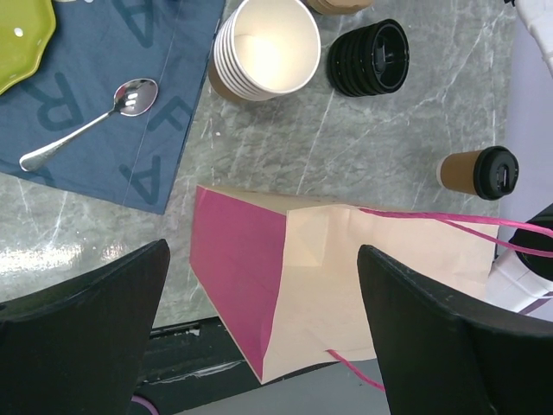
If you stood in front of the camera facing into its lens, which hand would be on the side of the green plate at [28, 21]: left or right? right
If this photo were mirrored left to right, would the spoon at [135, 95] end up on the right half? yes
